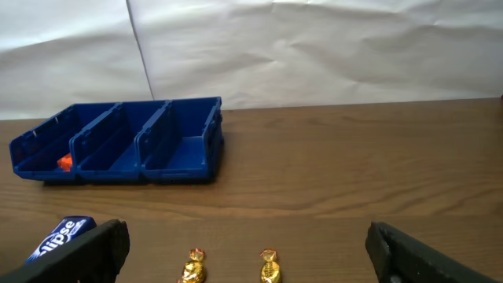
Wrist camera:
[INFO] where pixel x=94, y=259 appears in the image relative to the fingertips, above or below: below
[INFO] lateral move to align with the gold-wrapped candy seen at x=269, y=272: right 17 millimeters
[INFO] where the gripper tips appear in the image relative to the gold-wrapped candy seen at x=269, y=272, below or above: above
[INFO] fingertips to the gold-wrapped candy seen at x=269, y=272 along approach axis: 87 millimeters
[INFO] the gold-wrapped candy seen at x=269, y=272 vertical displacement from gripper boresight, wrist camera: down 153 millimeters
